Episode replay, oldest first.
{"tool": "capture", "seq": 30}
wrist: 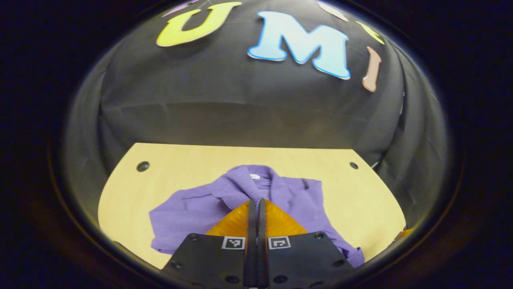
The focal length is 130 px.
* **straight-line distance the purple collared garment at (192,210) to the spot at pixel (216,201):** 2.4 inches
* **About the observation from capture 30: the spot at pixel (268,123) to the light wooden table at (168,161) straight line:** 15.1 inches
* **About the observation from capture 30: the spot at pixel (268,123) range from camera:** 17.9 inches
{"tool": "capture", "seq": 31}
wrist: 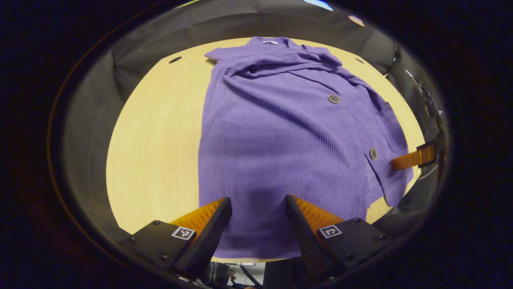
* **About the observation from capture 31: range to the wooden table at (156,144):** 6.9 inches
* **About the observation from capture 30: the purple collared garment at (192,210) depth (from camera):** 8.5 inches
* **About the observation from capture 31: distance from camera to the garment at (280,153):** 6.5 inches
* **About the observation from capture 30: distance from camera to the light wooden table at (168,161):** 13.9 inches
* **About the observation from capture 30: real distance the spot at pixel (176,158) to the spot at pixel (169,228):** 10.7 inches
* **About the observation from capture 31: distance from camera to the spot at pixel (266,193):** 5.8 inches
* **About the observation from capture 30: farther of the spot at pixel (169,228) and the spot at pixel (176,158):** the spot at pixel (176,158)
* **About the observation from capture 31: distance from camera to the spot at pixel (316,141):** 6.4 inches
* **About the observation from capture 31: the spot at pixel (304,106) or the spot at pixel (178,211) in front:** the spot at pixel (178,211)
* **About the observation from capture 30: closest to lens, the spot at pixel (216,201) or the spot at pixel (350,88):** the spot at pixel (216,201)
